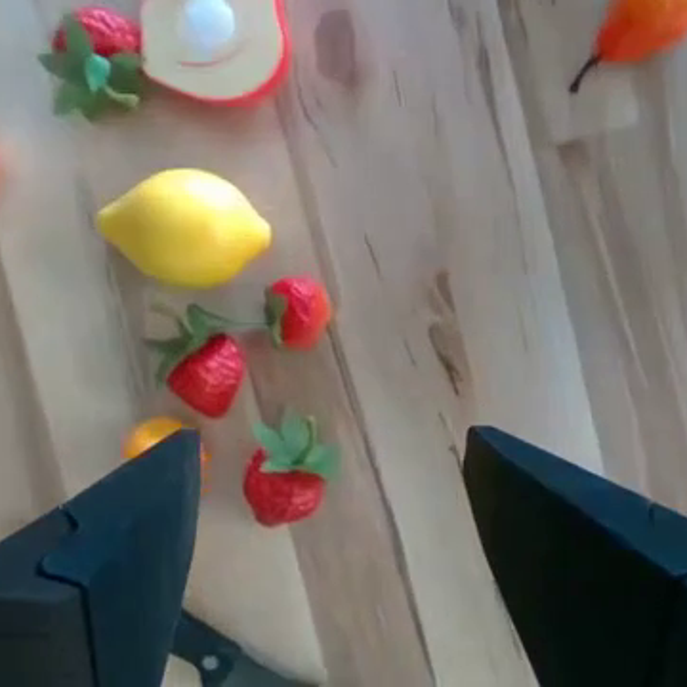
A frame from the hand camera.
<question>Which vertical edge of the frame is not the closest one to the lemon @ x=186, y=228, right or left? Answer in JSON.</question>
<answer>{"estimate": "right"}</answer>
<question>Zoomed in at the bottom of this image and scrolling up, which of the scattered fruit @ x=292, y=466 or the lemon comes into view first? Answer in JSON.</question>
<answer>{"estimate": "the scattered fruit"}</answer>
<question>If the scattered fruit @ x=292, y=466 and the lemon were packed into a tray keeping their left-to-right order from the photo, which end would the lemon go in, right or left? Answer in JSON.</question>
<answer>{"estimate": "left"}</answer>
<question>Cutting away the image from the bottom up, is the scattered fruit @ x=292, y=466 gone before the lemon? Answer in JSON.</question>
<answer>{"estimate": "yes"}</answer>
